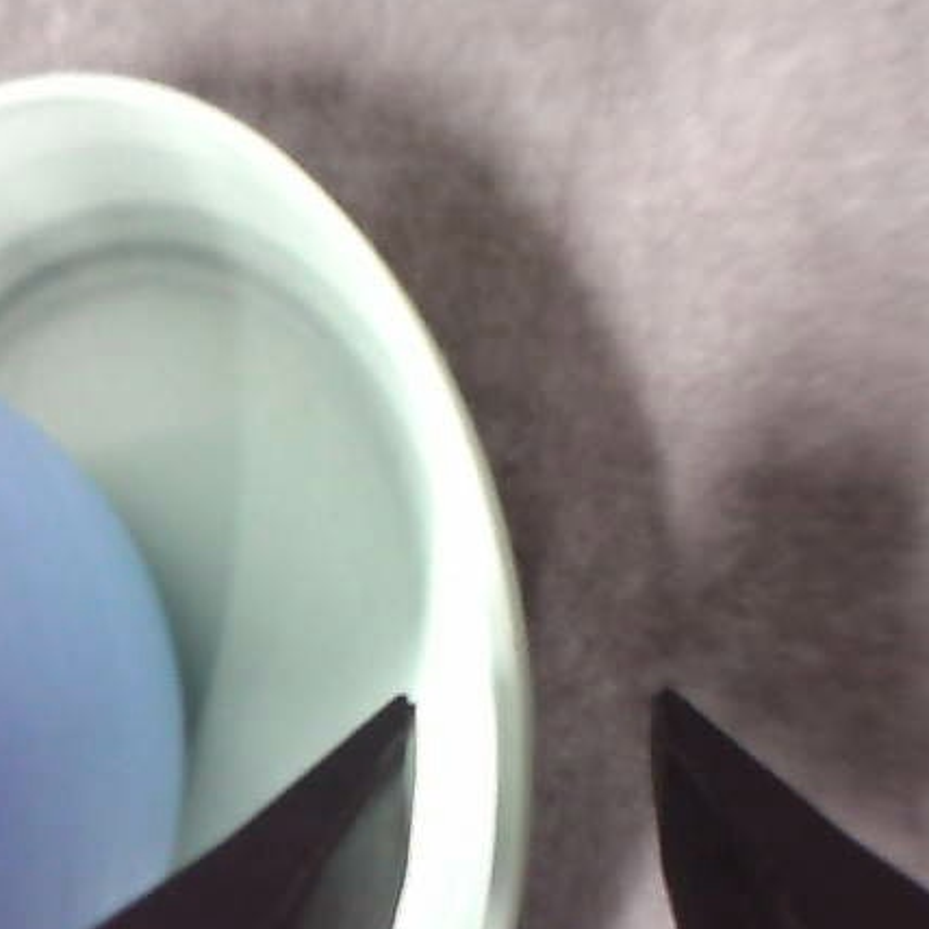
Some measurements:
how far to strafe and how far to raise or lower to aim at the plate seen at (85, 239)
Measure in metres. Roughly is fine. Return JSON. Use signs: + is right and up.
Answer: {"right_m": -0.08, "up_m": 0.05}
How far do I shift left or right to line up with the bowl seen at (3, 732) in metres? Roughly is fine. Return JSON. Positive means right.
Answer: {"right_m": -0.06}
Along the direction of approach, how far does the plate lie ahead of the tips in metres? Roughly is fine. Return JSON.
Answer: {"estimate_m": 0.07}
